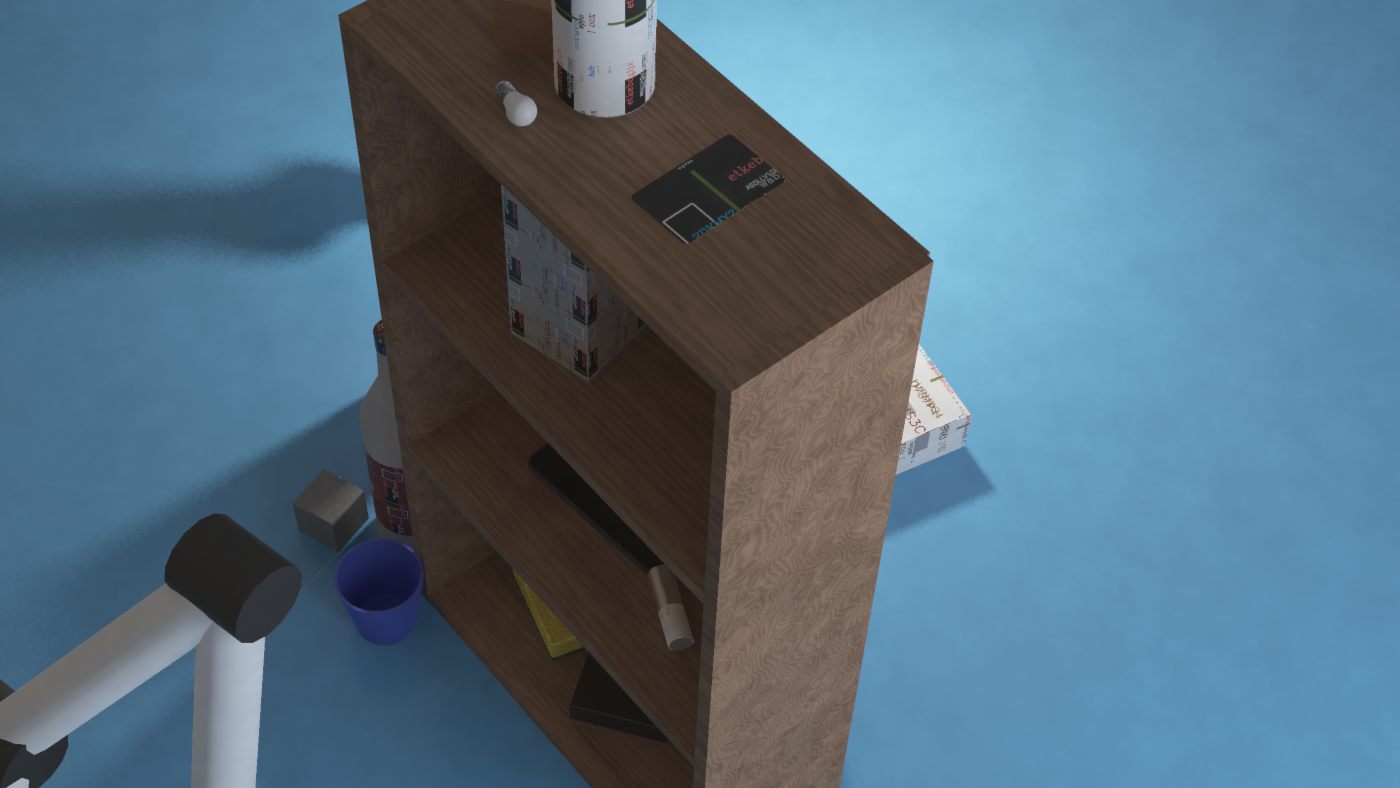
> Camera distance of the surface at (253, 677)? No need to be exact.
1.5 metres
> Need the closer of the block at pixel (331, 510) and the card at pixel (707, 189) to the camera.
The card
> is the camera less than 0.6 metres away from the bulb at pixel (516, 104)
No
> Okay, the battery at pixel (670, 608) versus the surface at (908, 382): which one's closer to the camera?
The surface at (908, 382)
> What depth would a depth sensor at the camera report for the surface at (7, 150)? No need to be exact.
2.3 metres
